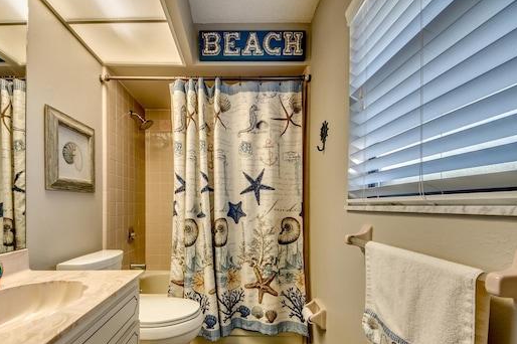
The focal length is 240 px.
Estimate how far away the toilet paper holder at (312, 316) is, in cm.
144.1
